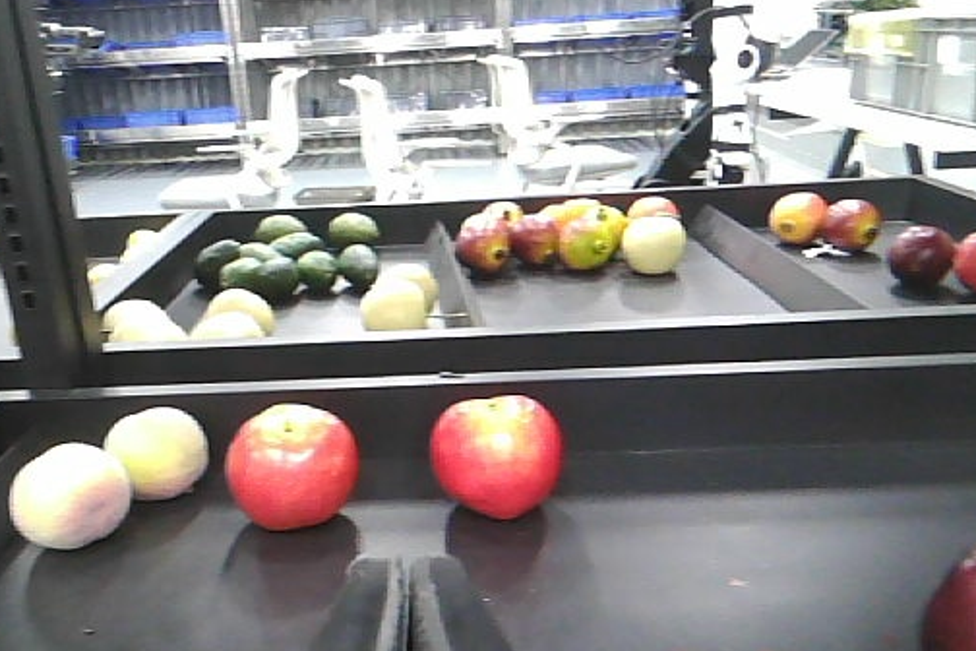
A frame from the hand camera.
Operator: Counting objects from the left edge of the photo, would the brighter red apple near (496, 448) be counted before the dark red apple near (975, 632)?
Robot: yes
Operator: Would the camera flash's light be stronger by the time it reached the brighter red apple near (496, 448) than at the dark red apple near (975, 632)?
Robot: no
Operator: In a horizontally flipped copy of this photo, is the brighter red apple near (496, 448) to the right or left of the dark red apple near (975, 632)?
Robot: right
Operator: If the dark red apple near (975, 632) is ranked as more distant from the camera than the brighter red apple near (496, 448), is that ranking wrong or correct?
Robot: wrong
